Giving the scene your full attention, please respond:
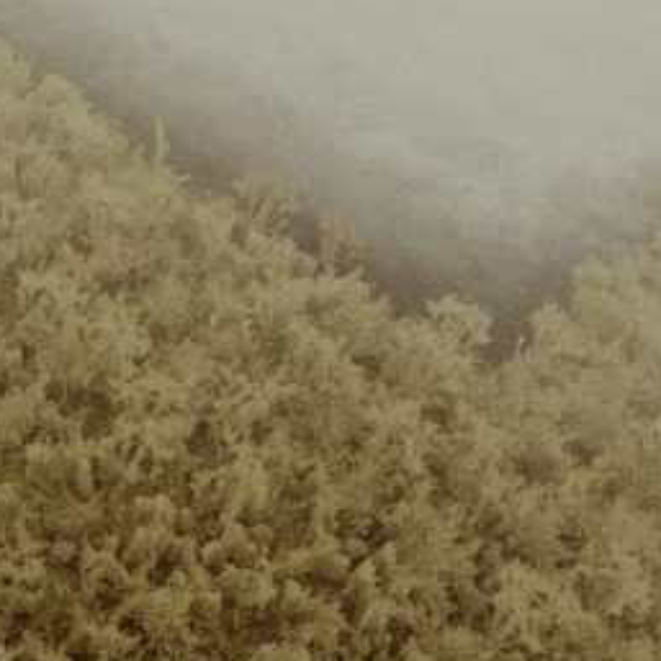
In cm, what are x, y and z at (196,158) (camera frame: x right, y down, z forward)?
(-149, -192, 878)

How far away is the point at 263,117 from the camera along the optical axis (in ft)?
32.8

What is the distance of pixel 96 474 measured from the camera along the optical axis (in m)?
5.72

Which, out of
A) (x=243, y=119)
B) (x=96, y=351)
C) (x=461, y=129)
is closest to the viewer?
(x=96, y=351)

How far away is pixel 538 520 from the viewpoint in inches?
259

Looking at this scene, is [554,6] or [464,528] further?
[554,6]

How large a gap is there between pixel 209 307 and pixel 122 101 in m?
3.45

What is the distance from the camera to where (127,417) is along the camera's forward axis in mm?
5878

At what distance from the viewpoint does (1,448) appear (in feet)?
18.3

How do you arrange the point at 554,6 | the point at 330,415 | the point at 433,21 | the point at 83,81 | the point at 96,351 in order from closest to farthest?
the point at 96,351 < the point at 330,415 < the point at 83,81 < the point at 433,21 < the point at 554,6

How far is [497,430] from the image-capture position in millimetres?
6588

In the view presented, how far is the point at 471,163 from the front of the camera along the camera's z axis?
436 inches

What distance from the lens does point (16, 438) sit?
17.4 feet

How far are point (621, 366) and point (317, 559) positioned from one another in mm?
3979

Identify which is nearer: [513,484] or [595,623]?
[595,623]

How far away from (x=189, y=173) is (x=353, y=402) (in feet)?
11.3

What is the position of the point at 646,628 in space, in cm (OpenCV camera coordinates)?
(209, 197, 657)

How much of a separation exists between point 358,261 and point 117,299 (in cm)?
286

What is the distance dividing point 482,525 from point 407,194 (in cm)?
468

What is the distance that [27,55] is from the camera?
354 inches

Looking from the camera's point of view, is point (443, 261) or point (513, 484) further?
point (443, 261)

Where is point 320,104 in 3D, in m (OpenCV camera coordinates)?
(-0.17, -3.06, 10.80)

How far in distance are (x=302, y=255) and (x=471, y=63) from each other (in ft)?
23.8
